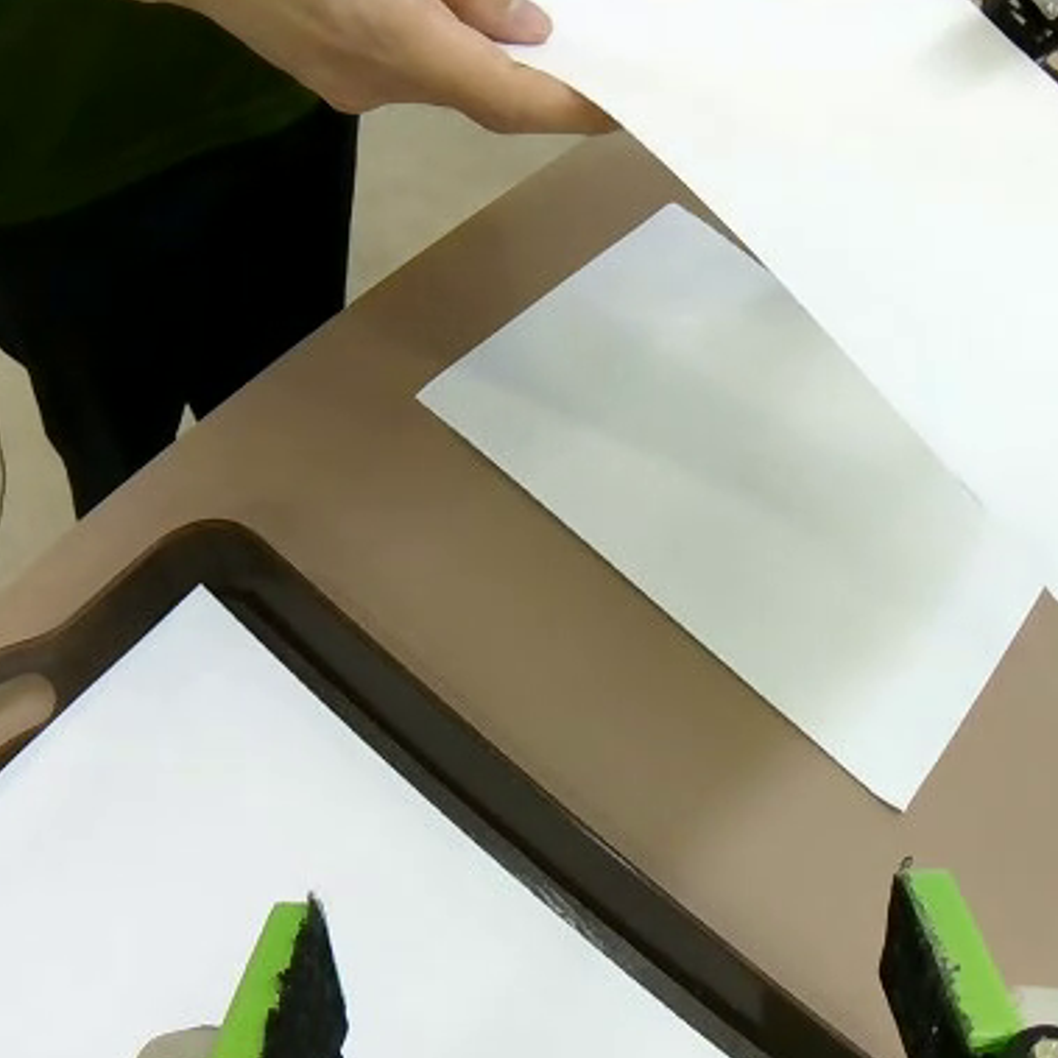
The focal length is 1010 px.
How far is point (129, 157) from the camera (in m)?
0.52
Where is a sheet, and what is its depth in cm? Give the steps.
Pixel: (665, 400)
Edge pixels: (549, 297), (988, 678)
Size in pixels = √((988 − 549)² + (678 − 297)²) = 581 px
True size ≈ 29.4 cm
Distance = focal length × true size / size in pixels = 1010 × 29.4 / 581 = 51.1 cm
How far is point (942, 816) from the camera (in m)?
0.43
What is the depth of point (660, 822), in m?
0.41
